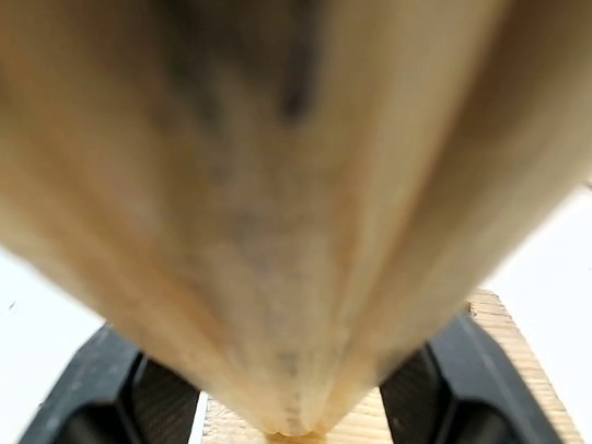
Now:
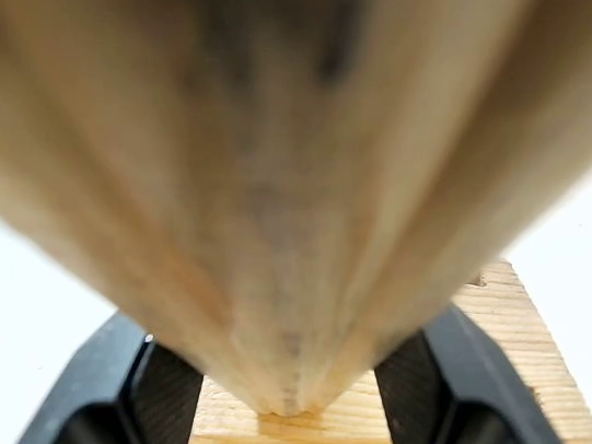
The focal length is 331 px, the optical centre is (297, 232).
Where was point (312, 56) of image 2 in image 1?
moved
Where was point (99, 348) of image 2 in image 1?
on the gripper
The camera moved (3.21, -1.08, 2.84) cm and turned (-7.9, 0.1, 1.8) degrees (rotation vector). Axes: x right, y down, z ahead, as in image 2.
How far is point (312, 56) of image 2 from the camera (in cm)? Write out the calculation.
In image 1: it moved, so can't triangulate
Depth by eye ≈ 3.3 cm
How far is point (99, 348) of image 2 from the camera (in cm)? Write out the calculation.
In image 1: it moves with the camera, so can't triangulate
Depth by eye ≈ 6.4 cm
